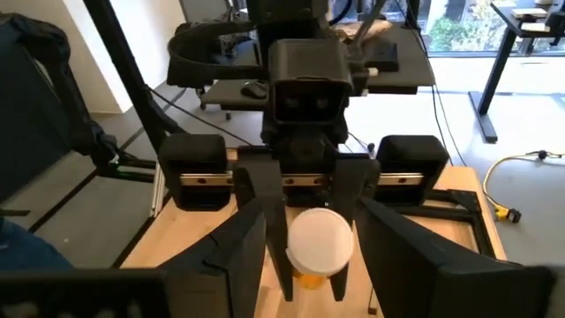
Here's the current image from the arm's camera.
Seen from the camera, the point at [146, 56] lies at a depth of 2.933 m.
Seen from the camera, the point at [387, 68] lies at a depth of 0.906 m.
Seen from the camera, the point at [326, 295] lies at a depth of 0.527 m.
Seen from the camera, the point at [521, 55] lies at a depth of 3.061 m.
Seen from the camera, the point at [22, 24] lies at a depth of 0.615 m.
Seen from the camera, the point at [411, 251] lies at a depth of 0.067 m.
